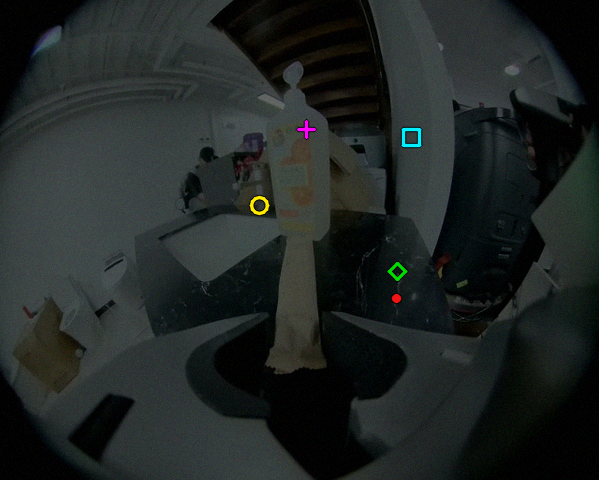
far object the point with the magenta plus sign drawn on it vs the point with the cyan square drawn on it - The point with the cyan square drawn on it.
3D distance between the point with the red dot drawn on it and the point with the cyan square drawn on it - 42.8 in.
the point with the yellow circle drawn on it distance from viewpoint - 21.3 in.
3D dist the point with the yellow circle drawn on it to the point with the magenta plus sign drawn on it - 15.8 in.
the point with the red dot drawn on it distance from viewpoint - 5.3 in.
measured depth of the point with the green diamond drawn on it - 6.8 in.
